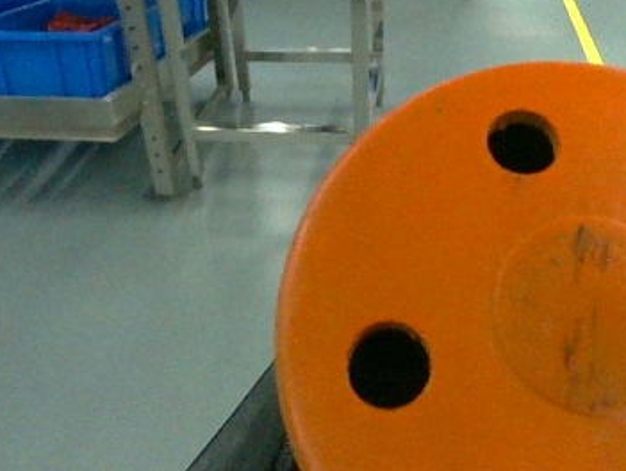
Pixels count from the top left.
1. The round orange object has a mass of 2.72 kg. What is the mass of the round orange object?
The round orange object has a mass of 2.72 kg.
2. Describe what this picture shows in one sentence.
A large round orange object with dark holes fills the right side of the view, with a smooth grey floor, metal frames and a blue bin behind it.
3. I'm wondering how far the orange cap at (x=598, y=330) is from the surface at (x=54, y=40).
~177.9cm
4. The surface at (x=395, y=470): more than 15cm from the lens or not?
No
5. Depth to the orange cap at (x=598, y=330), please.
~7.4cm
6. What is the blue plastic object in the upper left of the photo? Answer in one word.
Bin
